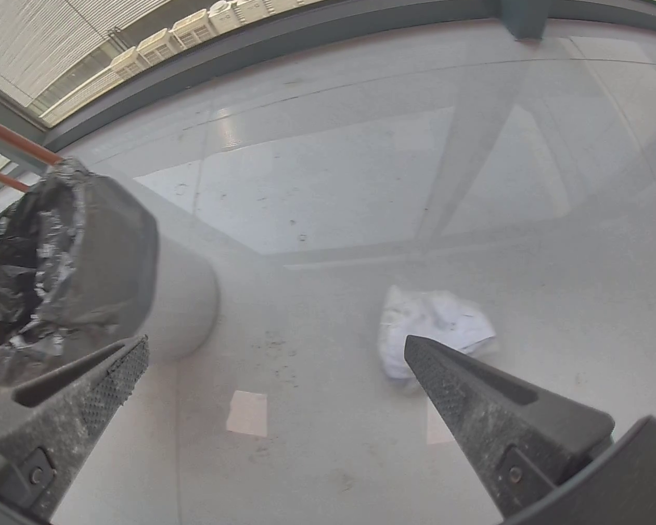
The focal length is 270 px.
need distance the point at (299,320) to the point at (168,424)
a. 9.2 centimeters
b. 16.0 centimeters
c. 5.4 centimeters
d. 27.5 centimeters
d.
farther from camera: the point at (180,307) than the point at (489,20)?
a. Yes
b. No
b.
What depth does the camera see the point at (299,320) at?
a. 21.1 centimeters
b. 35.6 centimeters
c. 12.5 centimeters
b.
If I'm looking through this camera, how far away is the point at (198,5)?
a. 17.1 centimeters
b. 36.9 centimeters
b.
